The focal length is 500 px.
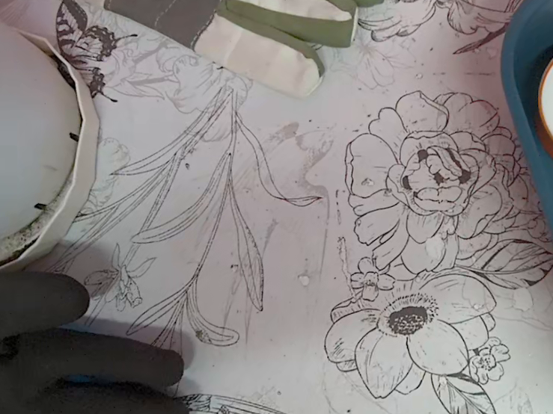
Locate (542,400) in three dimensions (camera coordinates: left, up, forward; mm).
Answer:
(-143, -100, 248)

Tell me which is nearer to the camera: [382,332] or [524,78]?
[524,78]

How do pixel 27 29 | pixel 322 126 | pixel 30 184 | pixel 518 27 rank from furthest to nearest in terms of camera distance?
pixel 27 29, pixel 30 184, pixel 322 126, pixel 518 27

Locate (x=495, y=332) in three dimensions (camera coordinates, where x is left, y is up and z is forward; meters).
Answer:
(-0.122, -0.068, 0.264)

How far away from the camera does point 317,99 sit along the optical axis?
1.095 ft

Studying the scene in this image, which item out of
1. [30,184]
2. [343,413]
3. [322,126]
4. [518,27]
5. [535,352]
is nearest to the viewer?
[518,27]

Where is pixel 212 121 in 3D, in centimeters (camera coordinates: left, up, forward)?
(3.7, 5.3, 35.7)

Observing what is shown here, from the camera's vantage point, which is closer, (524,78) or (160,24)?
(524,78)

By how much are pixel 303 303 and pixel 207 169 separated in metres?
0.10

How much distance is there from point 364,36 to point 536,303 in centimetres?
19.4

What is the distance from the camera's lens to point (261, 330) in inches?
12.48

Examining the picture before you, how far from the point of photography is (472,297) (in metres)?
0.27

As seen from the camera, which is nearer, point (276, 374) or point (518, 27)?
point (518, 27)

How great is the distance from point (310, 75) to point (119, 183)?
0.14 metres

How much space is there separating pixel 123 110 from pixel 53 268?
10.5cm

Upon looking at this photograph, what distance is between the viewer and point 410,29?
320mm

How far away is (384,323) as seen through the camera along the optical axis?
29.0 cm

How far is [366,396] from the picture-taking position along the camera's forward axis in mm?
286

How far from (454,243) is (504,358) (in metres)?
0.07

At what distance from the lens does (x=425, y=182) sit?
29.7cm

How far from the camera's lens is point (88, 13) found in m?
0.41

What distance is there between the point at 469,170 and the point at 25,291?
0.837 ft

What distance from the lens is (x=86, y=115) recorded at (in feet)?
1.23
